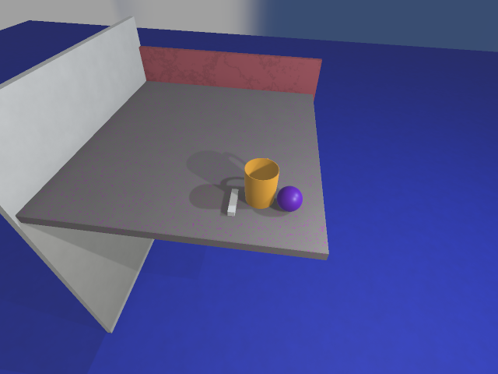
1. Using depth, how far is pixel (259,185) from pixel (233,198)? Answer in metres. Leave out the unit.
0.103
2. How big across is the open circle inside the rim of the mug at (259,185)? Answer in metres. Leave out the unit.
0.084
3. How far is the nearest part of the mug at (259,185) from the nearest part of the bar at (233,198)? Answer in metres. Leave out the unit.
0.019
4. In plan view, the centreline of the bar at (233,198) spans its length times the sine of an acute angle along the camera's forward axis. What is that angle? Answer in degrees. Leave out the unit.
85
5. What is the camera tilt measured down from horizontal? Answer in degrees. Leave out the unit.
43
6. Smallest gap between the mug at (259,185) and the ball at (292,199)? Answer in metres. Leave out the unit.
0.006
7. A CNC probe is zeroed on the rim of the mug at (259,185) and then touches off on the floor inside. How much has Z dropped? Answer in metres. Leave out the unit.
0.098
